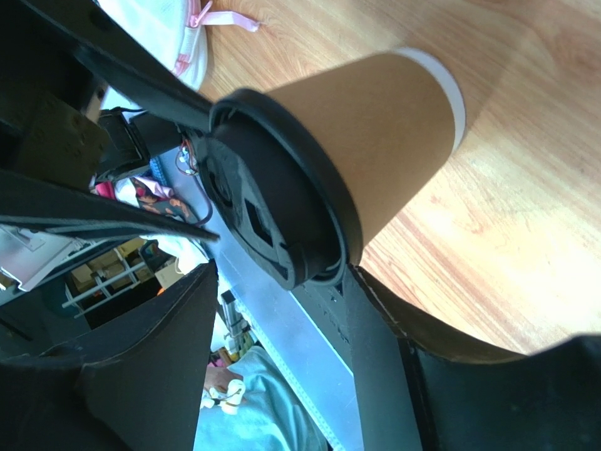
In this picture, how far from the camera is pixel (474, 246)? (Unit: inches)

8.8 in

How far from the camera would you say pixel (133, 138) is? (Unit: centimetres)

53.1 cm

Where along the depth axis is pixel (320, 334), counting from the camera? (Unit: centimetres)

52.2 cm

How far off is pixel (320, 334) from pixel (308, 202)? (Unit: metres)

0.414 m

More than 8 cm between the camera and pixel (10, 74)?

Yes

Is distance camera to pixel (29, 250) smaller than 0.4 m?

No

